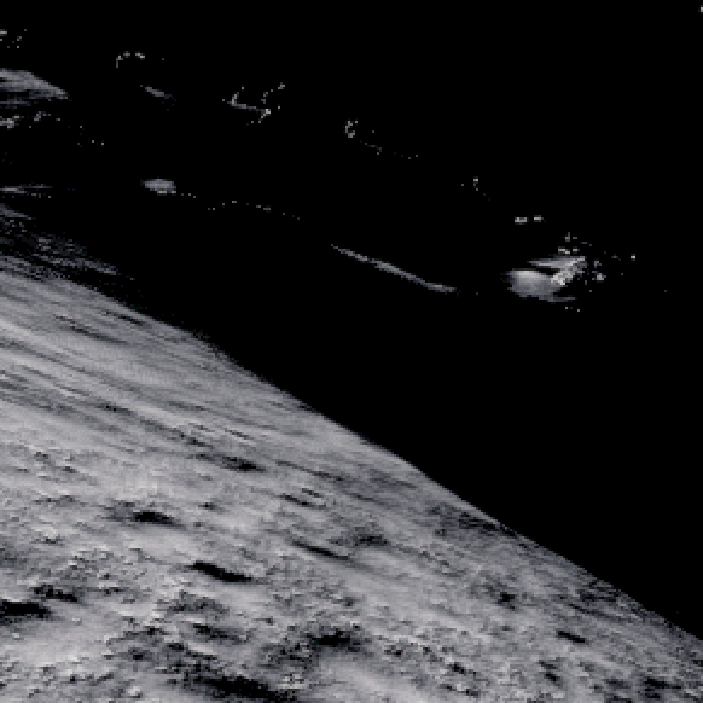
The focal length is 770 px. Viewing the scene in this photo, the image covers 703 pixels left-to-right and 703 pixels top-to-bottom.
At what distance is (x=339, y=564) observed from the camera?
8.46m

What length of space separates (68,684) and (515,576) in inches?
386

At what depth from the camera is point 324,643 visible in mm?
5900

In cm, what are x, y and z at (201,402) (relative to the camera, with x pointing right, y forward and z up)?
(-279, 1415, -102)

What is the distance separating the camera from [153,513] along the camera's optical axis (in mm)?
7129

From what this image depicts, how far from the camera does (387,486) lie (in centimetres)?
1432

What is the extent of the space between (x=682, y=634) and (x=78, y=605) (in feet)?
40.5

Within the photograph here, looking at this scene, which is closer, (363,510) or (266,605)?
(266,605)

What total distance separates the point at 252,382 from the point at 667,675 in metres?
10.4

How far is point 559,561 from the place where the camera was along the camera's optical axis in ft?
48.4

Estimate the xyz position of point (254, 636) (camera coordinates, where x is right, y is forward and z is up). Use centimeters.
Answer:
(-71, 540, -211)

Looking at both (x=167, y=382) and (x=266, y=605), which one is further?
(x=167, y=382)

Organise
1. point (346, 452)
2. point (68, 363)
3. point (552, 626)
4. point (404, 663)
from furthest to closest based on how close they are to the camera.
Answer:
point (346, 452) > point (68, 363) > point (552, 626) > point (404, 663)

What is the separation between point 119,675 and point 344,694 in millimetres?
1768

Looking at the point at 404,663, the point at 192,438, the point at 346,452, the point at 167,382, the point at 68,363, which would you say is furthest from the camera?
the point at 346,452

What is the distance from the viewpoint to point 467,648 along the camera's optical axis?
757 centimetres

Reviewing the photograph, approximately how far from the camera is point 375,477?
1459cm

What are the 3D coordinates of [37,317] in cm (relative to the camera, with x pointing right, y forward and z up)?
(-596, 1454, 55)

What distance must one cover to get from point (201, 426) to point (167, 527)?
18.4 feet

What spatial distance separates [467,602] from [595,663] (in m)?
1.78

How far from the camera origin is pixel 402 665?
623 cm

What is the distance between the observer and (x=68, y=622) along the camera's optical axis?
4.34 meters

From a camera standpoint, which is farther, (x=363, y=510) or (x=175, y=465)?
(x=363, y=510)
